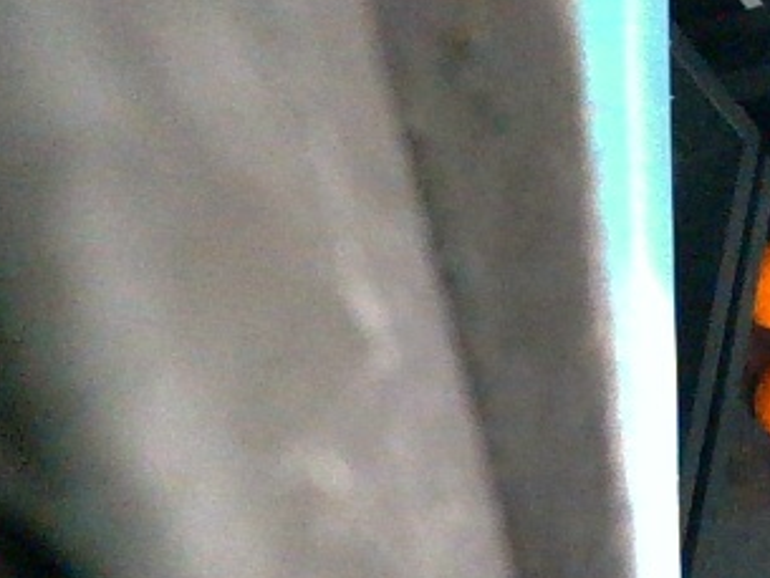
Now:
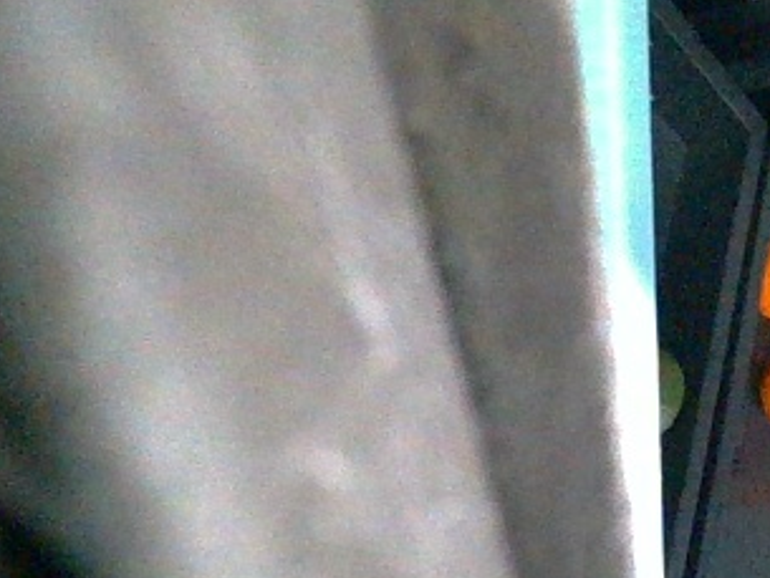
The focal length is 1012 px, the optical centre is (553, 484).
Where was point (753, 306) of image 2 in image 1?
[746, 314]
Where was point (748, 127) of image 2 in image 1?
[741, 136]
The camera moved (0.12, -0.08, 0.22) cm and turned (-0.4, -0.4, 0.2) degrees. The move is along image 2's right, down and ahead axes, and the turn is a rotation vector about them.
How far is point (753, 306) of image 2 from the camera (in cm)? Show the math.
Same point in image 1: (746, 314)
Lens distortion: small
With the camera's turn undone = (746, 314) rotated by (0.4, 0.4, -0.2) degrees = (753, 306)
Shift in x = 753 - 753 = 0 px, too small to triangulate
Estimated depth ≈ 89.7 cm
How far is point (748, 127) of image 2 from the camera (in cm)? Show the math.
Same point in image 1: (741, 136)
Lens distortion: small
With the camera's turn undone = (741, 136) rotated by (0.4, 0.4, -0.2) degrees = (748, 127)
Shift in x = 748 - 748 = 0 px, too small to triangulate
Estimated depth ≈ 88.7 cm
